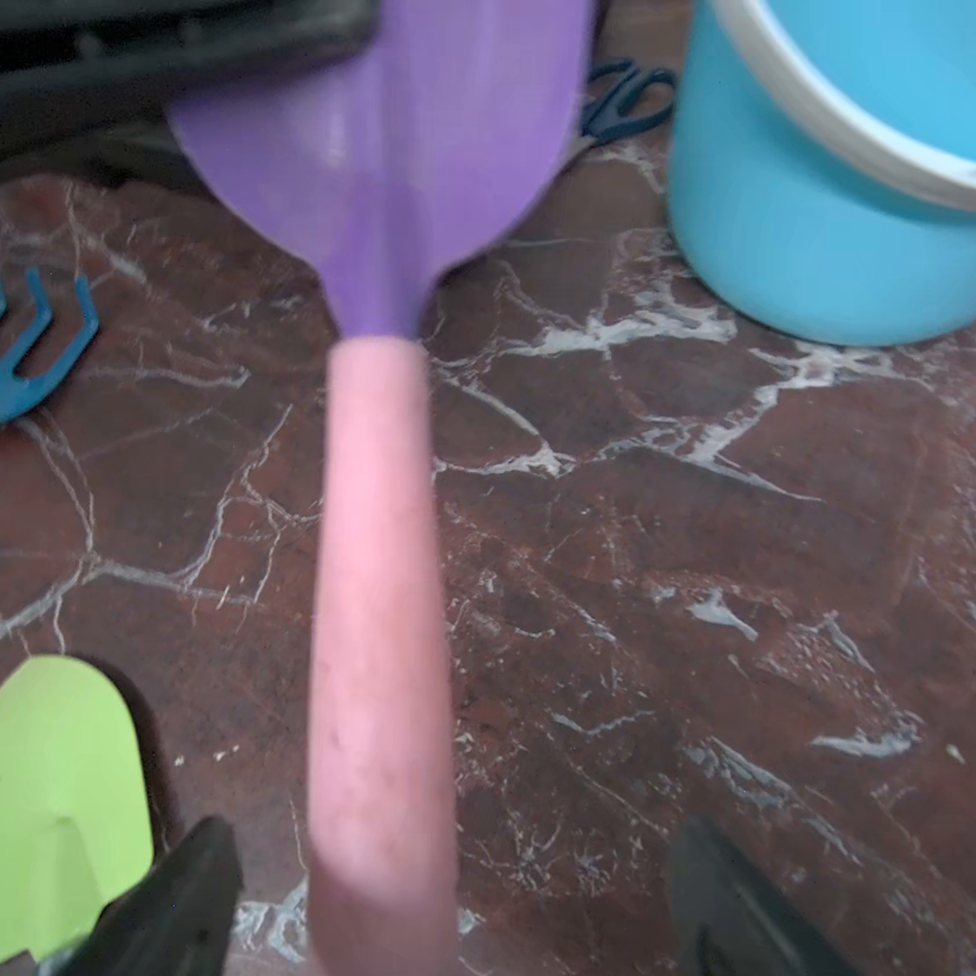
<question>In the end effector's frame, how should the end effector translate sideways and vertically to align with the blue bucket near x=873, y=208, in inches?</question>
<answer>The gripper should go 5.7 in to the right and 3.4 in up.</answer>
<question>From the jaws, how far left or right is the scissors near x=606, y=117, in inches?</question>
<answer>Roughly 3.5 in to the right.</answer>
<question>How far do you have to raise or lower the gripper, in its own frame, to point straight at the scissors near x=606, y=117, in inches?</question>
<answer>The up/down offset of the scissors near x=606, y=117 from the tool axis, in the end effector's frame, is 5.1 in up.</answer>
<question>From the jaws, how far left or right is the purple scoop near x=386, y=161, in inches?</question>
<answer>Roughly 0.5 in to the left.</answer>
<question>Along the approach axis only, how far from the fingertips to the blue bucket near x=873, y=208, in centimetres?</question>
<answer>16.4 cm along the approach axis.</answer>
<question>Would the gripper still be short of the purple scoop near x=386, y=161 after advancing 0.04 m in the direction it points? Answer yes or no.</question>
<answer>yes</answer>
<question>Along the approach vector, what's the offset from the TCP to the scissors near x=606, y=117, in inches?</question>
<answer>Approximately 13.7 in.</answer>
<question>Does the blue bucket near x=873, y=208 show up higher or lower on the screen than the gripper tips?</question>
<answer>In the photo, the blue bucket near x=873, y=208 appears higher than the gripper tips.</answer>
